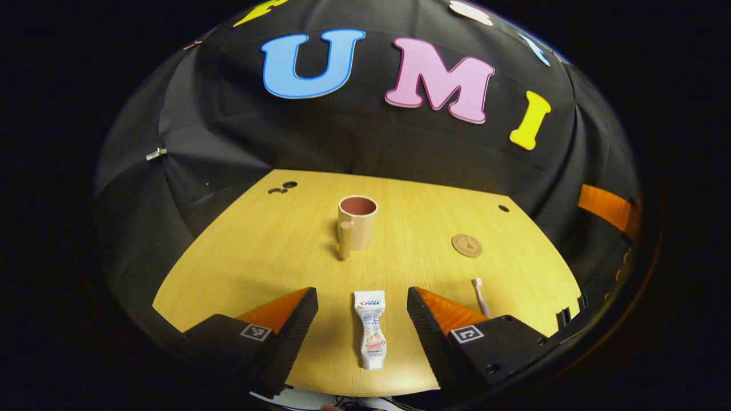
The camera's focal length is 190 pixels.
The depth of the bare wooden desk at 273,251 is 0.348 meters.
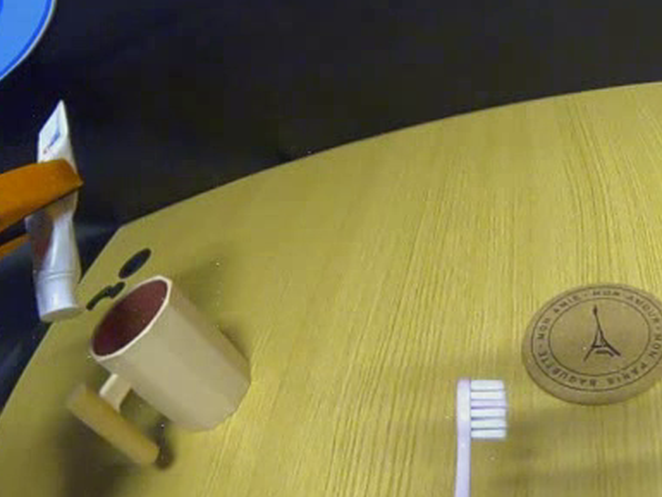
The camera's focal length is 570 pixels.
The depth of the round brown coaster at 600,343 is 0.291 meters.
